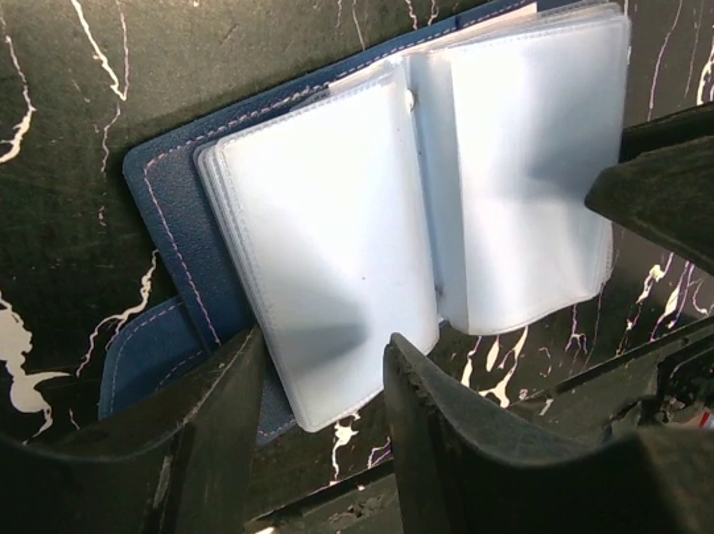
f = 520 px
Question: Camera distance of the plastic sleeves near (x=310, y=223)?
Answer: 5.3 in

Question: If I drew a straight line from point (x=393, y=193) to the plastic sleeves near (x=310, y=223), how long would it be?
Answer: 1.1 in

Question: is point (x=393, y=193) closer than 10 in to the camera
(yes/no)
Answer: yes

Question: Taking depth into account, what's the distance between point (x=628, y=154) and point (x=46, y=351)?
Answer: 7.1 in

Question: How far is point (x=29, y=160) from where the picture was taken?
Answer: 4.1 in

